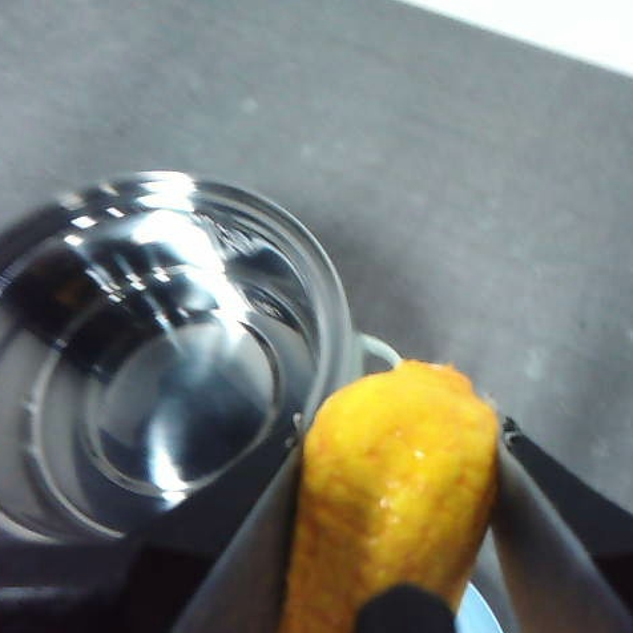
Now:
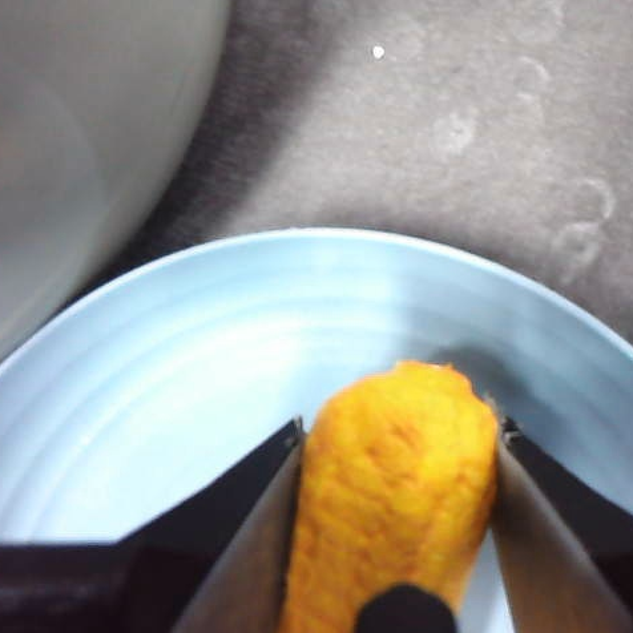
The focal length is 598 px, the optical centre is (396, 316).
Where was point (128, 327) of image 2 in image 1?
hidden
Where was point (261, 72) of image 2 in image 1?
hidden
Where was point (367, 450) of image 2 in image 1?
moved
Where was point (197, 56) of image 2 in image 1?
hidden
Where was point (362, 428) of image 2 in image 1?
moved
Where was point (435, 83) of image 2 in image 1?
hidden
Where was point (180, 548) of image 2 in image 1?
on the gripper
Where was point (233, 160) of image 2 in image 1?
hidden
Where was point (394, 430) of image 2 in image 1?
moved
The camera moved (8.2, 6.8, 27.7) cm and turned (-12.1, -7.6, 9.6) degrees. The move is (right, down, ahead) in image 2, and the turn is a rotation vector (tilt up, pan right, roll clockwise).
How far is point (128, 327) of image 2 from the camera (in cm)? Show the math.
Match in image 1: hidden, so can't triangulate
Depth ≈ 14.4 cm
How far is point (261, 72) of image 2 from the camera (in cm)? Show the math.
Match in image 1: hidden, so can't triangulate
Depth ≈ 17.8 cm
